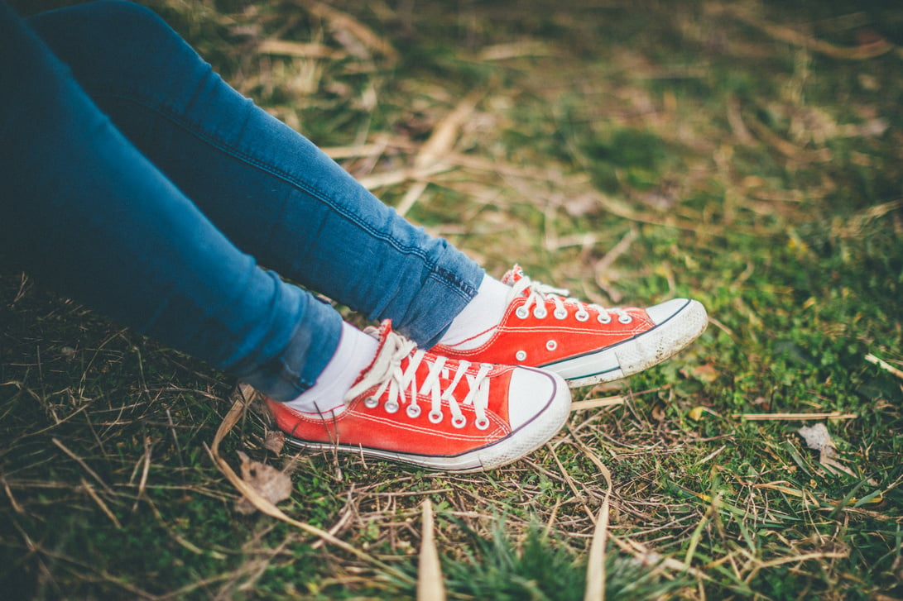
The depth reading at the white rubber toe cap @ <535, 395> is 53.1cm.
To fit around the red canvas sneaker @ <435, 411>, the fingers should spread 9.7cm.
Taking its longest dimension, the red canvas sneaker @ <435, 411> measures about 25.2cm.
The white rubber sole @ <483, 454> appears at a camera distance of 52.0cm.
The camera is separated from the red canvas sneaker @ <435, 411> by 52.6cm.
